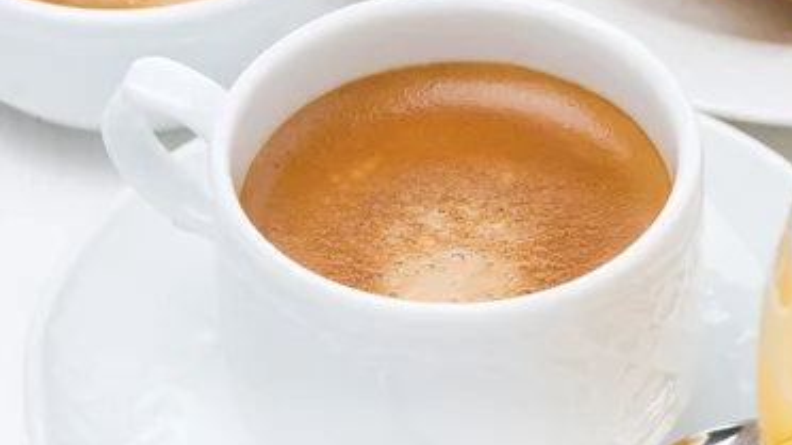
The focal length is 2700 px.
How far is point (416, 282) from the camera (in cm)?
45.2
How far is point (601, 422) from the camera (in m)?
0.458
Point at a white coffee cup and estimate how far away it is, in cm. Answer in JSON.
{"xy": [426, 360], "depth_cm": 43.7}
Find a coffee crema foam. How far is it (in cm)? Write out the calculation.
Position in the image: (454, 184)
Edge pixels: (241, 192), (667, 175)
Span in the image = √((667 - 241)² + (192 - 175)²) = 426 px
Real span ≈ 7.4 cm
Depth = focal length × real span / span in the image = 2700 × 7.4 / 426 = 46.9 cm
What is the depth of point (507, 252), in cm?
45.9
